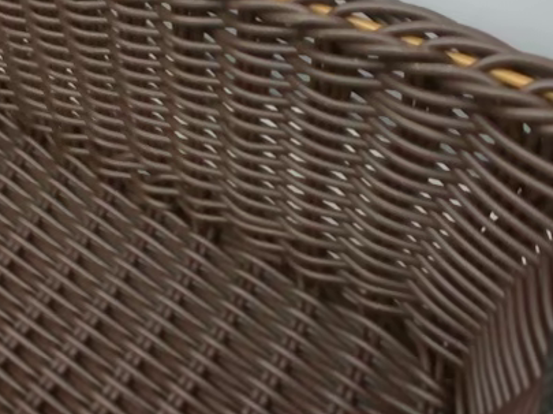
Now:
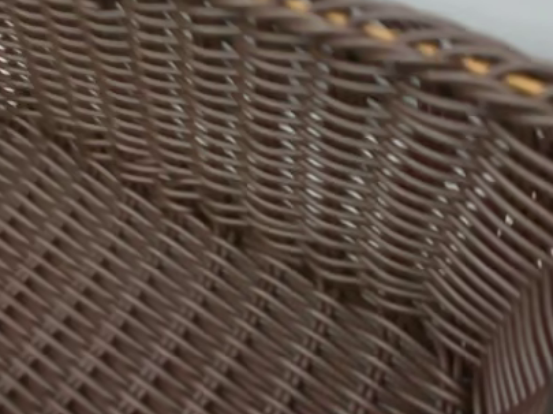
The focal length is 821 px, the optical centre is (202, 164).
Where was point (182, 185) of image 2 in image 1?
[160, 180]
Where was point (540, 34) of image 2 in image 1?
[525, 32]
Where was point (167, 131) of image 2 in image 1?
[146, 125]
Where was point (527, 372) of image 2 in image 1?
[510, 372]
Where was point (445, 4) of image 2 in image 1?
[431, 0]
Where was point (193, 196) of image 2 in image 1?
[171, 191]
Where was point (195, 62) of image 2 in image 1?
[176, 53]
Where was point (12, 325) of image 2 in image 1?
out of view
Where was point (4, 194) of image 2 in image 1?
out of view
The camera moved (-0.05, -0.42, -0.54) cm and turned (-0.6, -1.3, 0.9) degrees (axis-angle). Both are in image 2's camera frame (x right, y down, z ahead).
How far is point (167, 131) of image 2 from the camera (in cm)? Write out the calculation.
Same point in image 1: (146, 125)
Lens distortion: small
With the camera's turn undone = (146, 125) rotated by (0.6, 1.3, -0.9) degrees = (164, 117)
Parallax in y = 117 − 131 = -14 px
Pixels from centre = 117 − 164 = -47 px
Depth = (focal length × move down − pixels from centre × move ahead) ÷ parallax = (821 × (-0.42) − (-47) × (-0.54)) ÷ (-14) = (-344.82 − 25.38) ÷ (-14) = -370.2 ÷ (-14) = 26.4 cm
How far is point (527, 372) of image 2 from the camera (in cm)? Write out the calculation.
Same point in image 1: (510, 372)
Lens distortion: small
With the camera's turn undone = (510, 372) rotated by (0.6, 1.3, -0.9) degrees = (534, 360)
Parallax in y = 360 − 372 = -12 px
Pixels from centre = 360 − 164 = 196 px
Depth = (focal length × move down − pixels from centre × move ahead) ÷ parallax = (821 × (-0.42) − 196 × (-0.54)) ÷ (-12) = (-344.82 − (-105.84)) ÷ (-12) = -238.98 ÷ (-12) = 19.9 cm
